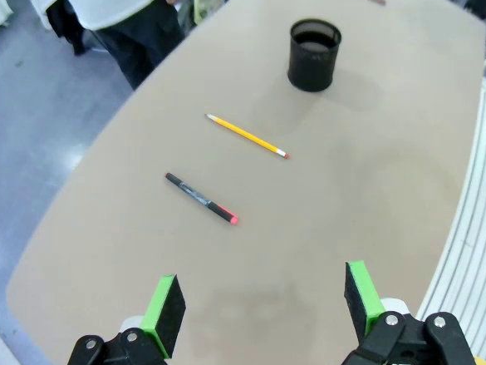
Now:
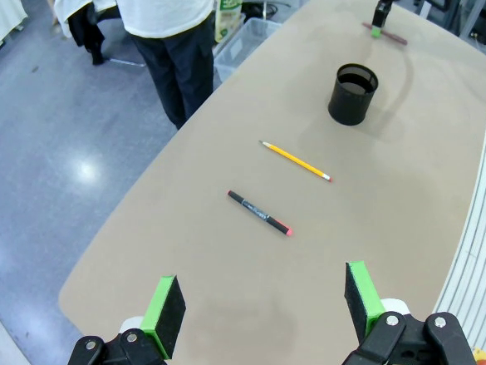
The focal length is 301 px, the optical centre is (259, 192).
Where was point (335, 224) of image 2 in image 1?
[290, 208]
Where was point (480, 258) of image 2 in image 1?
[477, 248]
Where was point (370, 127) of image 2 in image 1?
[337, 94]
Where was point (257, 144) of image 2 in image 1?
[202, 118]
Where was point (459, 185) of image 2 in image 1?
[448, 161]
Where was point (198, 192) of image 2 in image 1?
[136, 176]
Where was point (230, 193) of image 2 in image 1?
[168, 175]
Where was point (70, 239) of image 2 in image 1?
hidden
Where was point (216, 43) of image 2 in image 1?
[195, 25]
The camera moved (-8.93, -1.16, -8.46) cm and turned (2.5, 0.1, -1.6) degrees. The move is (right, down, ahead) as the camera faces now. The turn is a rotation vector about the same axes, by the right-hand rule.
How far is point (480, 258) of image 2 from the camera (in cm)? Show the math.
In image 1: (477, 248)
Lens distortion: too large to triangulate
Depth by eye ≈ 60.3 cm
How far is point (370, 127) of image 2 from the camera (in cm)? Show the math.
In image 1: (337, 94)
Lens distortion: too large to triangulate
Depth by eye ≈ 59.3 cm
